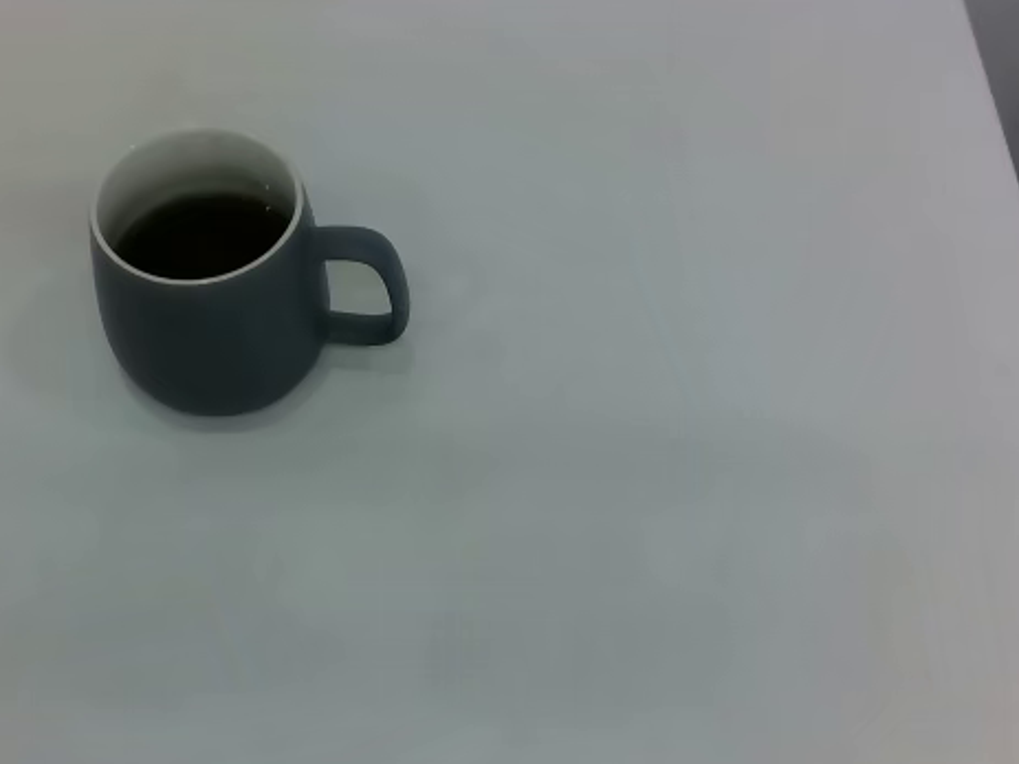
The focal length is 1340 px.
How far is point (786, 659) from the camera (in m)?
0.531
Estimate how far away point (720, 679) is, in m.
0.527
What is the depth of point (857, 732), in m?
0.516
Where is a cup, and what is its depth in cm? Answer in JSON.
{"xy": [205, 329], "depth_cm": 52.2}
